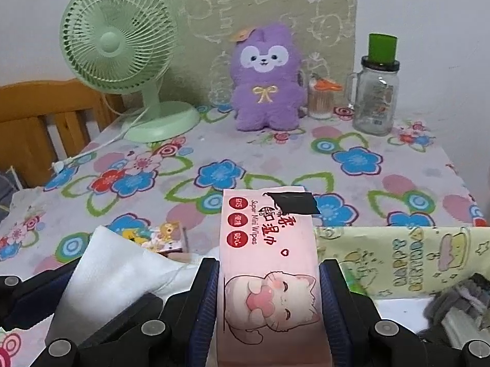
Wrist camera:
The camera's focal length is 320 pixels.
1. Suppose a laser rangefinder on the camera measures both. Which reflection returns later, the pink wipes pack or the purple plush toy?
the purple plush toy
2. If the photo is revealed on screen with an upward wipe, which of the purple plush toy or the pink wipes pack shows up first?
the pink wipes pack
